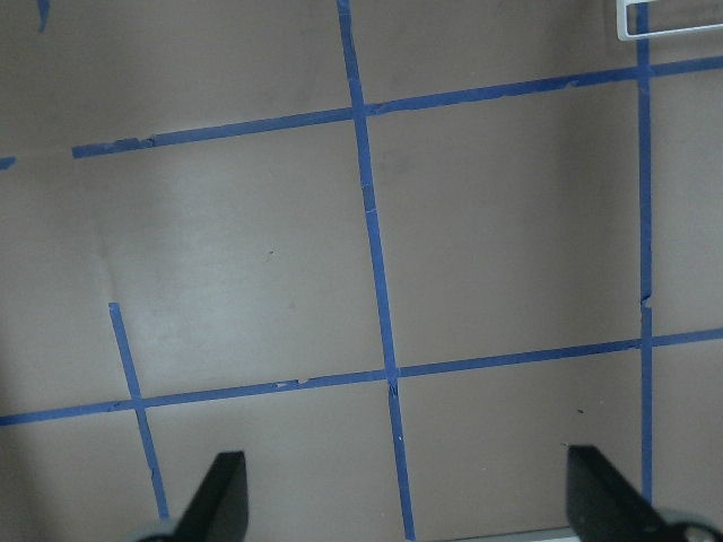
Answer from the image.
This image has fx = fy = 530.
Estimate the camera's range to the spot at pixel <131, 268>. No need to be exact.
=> 19 inches
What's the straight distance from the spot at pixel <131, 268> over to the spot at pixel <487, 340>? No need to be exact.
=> 13 inches
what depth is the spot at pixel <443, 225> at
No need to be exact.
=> 18 inches
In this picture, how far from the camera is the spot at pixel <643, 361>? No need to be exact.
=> 19 inches
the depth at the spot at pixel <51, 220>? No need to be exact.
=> 19 inches
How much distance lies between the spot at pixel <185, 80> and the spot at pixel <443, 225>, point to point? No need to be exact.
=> 10 inches
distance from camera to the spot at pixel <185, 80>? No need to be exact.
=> 17 inches
